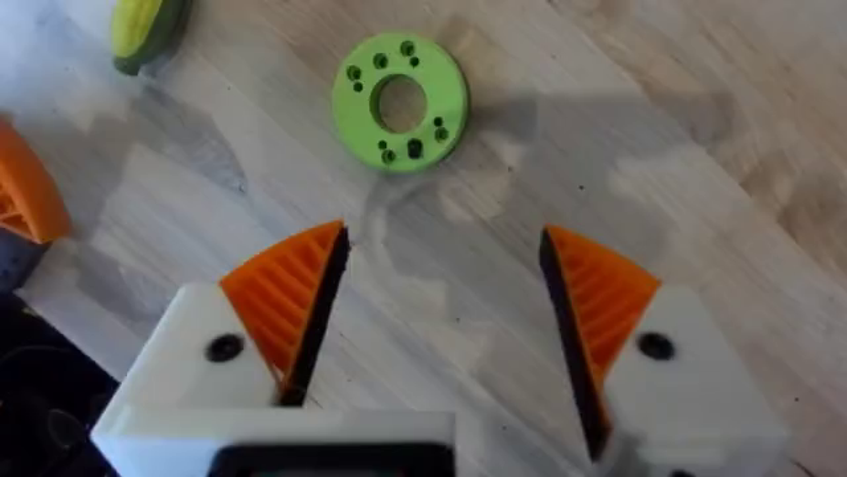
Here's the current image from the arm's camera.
Input: Can the hand, opened 1.5 inches, get around the green disc? Write 1 for yes and 0 for no.
Output: 0
Input: what depth is the green disc at
Output: ~12.9 inches
Input: what is distance of the yellow vegetable to the camera
Output: ~12.3 inches
